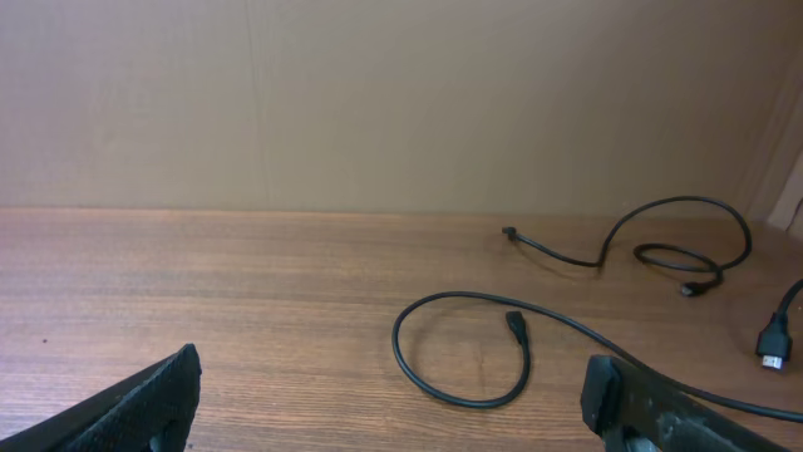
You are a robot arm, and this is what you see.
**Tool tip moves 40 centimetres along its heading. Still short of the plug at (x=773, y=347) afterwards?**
no

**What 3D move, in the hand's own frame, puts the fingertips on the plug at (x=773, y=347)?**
right by 32.9 centimetres, down by 17.4 centimetres and forward by 20.9 centimetres

